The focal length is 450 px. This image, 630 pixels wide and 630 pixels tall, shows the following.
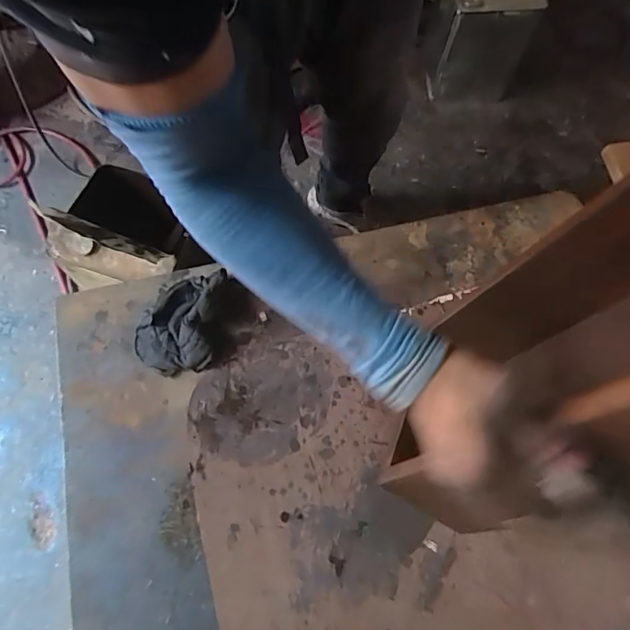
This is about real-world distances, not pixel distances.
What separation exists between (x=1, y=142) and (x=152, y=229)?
2.239 feet

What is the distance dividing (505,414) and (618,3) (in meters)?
1.982

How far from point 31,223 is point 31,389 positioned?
0.472 metres

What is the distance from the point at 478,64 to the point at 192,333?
1317mm

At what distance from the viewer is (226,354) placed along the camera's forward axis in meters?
0.671

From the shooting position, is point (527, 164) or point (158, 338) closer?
point (158, 338)

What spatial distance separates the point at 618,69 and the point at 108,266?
1.729 meters

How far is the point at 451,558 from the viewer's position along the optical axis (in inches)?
23.17

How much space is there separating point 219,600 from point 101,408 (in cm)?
30.7

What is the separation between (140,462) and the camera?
24.55 inches

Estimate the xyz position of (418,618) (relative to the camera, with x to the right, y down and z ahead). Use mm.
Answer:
(131, 383, 564)

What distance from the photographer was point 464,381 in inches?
12.90

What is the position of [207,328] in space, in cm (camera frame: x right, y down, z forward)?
(-15.8, 2.1, 65.6)

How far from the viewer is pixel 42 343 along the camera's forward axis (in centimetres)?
111.9

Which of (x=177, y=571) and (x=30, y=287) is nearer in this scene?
(x=177, y=571)

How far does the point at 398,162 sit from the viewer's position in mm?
1318

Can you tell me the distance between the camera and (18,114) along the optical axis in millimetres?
1379

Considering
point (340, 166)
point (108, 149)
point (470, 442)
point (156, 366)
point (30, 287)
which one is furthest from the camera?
point (108, 149)

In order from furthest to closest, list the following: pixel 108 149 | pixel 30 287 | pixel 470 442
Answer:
pixel 108 149 → pixel 30 287 → pixel 470 442

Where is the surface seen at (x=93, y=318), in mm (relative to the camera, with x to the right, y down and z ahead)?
(-344, 6, 694)

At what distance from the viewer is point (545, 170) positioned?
1.336m

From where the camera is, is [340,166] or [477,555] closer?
[477,555]

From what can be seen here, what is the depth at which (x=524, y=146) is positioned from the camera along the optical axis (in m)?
1.375
